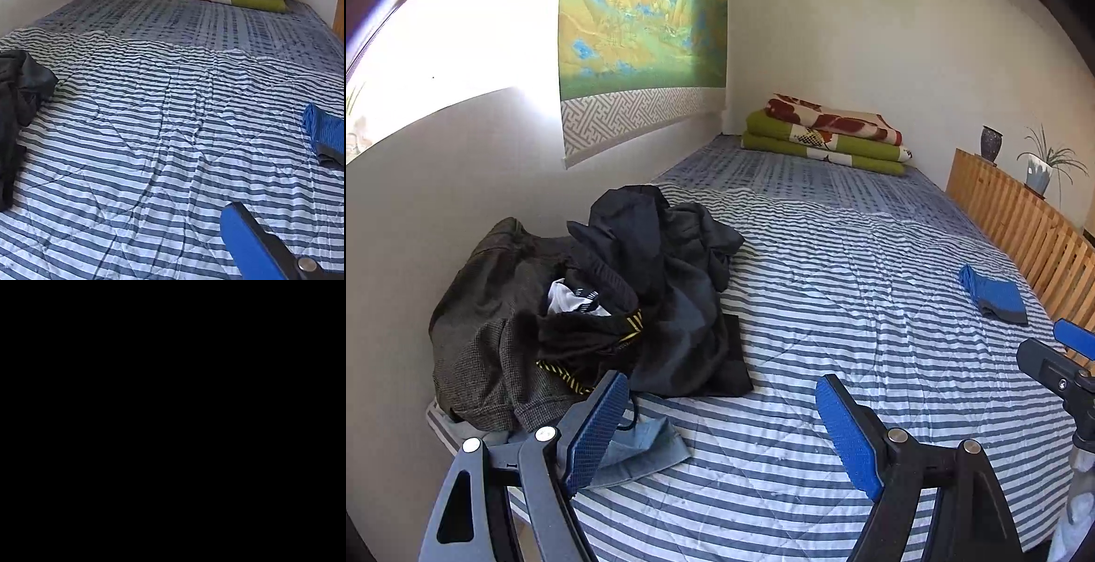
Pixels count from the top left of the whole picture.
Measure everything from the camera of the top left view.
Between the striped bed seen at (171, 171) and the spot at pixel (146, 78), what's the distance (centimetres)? 29 cm
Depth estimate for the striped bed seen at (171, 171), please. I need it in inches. 17 in
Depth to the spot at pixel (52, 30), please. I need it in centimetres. 89 cm
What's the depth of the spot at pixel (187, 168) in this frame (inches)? 18 in
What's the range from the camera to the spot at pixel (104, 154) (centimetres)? 45 cm
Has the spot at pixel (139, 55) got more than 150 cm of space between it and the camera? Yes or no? no
